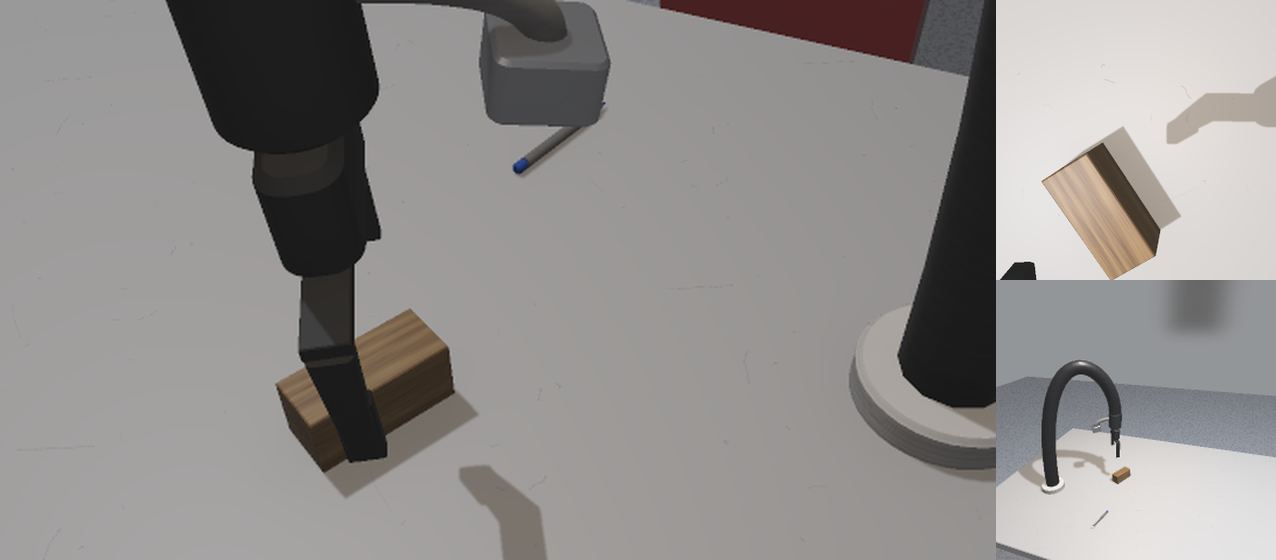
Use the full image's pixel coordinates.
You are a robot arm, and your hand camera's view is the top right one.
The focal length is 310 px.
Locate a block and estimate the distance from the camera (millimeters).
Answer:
(1104, 211), 192 millimeters

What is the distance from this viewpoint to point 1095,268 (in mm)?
241

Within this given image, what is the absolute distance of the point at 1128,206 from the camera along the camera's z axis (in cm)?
19.8

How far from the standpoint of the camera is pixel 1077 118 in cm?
22.2

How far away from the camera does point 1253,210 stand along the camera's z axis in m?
0.21

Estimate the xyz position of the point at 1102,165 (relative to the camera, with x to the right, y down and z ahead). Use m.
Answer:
(-0.020, 0.016, 0.198)

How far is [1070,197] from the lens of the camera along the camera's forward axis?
0.636ft

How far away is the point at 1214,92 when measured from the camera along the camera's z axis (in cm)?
20.3

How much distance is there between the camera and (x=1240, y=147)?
20.7cm

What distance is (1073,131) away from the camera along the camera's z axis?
0.737 ft
